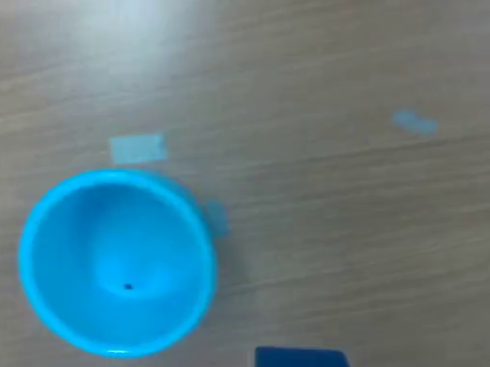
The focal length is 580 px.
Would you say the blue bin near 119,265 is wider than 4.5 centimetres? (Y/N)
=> Y
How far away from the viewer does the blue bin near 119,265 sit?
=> The blue bin near 119,265 sits about 0.363 metres away.
